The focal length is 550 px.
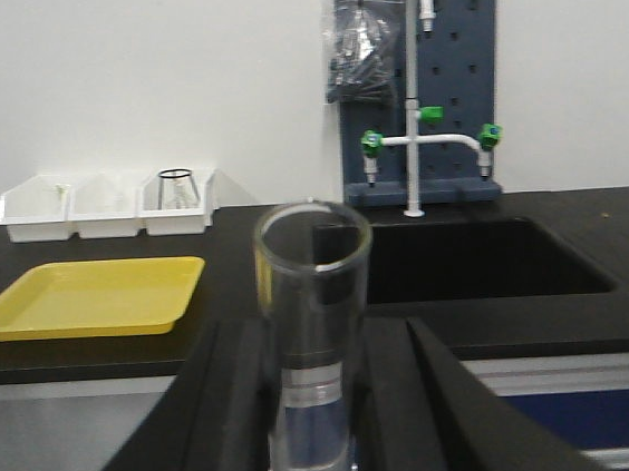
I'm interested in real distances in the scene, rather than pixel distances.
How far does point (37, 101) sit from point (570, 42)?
4.415ft

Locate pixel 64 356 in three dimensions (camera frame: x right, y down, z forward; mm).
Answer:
(-363, 176, 808)

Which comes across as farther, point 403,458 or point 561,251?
point 561,251

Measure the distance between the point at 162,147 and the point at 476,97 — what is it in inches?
32.19

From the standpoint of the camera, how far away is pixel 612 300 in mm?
907

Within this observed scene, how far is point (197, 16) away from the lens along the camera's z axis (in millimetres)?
1317

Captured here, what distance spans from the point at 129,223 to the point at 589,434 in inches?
39.28

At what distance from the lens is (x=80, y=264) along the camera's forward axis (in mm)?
1058

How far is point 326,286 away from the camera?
0.095 meters

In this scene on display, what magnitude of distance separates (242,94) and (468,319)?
0.830m

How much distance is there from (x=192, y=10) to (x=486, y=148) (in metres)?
0.769

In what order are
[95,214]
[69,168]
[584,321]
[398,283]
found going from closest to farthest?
[584,321]
[95,214]
[398,283]
[69,168]

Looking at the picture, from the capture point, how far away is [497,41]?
4.485 ft

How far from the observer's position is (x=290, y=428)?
11.1 centimetres

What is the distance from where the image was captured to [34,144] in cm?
140.8

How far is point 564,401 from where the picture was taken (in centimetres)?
86.0

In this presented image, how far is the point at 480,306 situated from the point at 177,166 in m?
0.882

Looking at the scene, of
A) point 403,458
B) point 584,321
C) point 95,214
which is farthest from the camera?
point 95,214

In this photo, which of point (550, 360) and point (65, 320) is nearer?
point (550, 360)

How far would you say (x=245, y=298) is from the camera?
95.8 centimetres

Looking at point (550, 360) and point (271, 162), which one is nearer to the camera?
point (550, 360)

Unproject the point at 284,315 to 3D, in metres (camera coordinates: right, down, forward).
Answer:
(-0.005, 0.015, 0.103)

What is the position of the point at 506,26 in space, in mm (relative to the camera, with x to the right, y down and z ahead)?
(477, -521, 1355)
